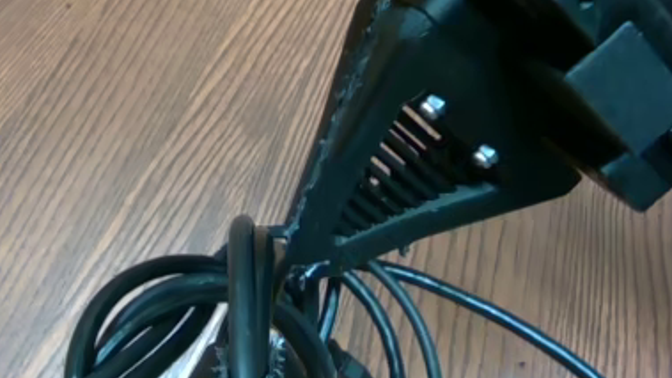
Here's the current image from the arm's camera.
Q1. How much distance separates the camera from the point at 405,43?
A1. 14 cm

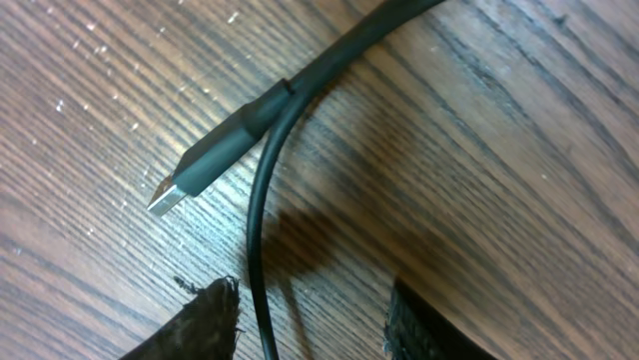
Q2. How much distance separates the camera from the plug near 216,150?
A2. 8 cm

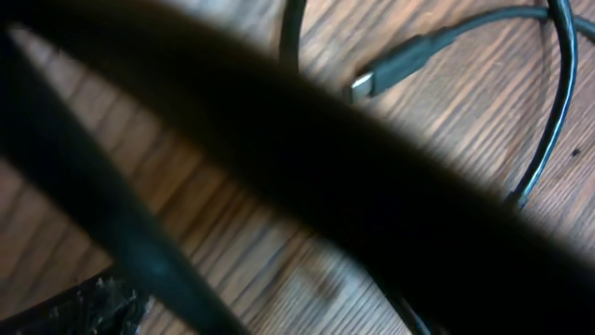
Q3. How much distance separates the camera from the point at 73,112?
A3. 8 cm

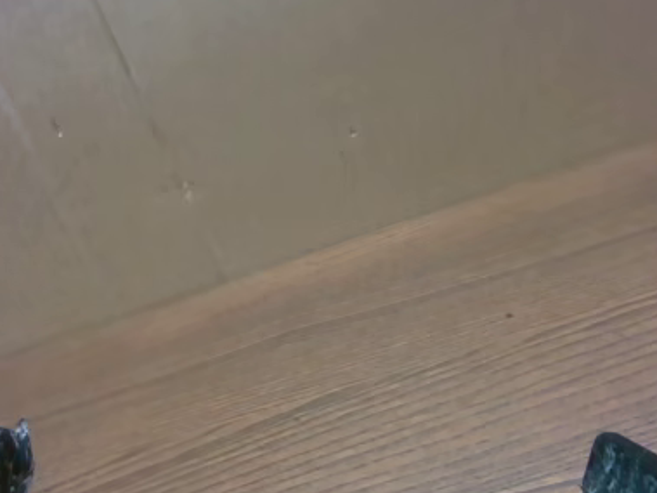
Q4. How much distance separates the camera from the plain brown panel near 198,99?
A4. 58 cm

